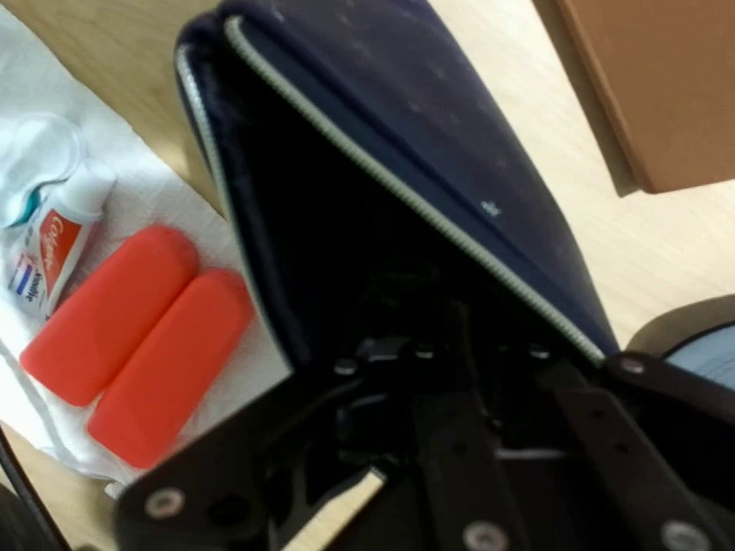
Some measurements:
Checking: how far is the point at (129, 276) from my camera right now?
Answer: 25.7 cm.
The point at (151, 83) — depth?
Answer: 24.7 cm.
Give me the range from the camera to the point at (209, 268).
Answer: 26.8 cm.
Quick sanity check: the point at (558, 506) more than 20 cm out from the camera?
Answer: No.
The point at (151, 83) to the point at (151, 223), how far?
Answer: 6.4 cm.
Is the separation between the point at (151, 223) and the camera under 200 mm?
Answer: No.
